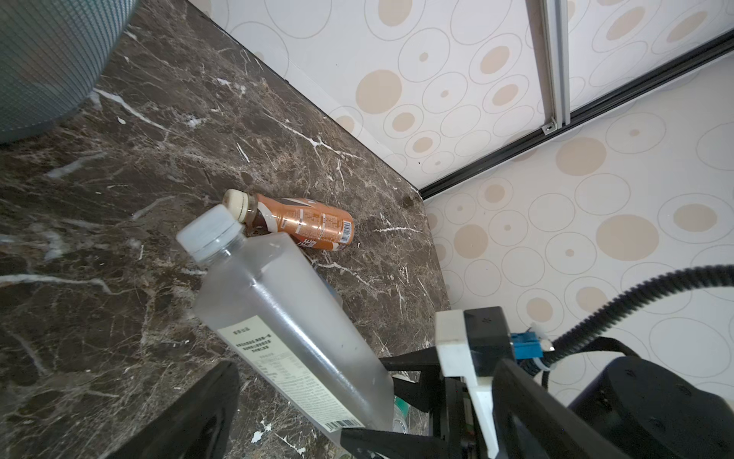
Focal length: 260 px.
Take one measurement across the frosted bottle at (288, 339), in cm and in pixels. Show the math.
True size: about 16.5 cm
Opposite edges: (200, 216), (352, 427)
Size in pixels = sqrt((352 - 200)^2 + (427 - 216)^2) = 260 px
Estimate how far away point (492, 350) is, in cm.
14.9
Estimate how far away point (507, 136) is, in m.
0.759
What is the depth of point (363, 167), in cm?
60.2
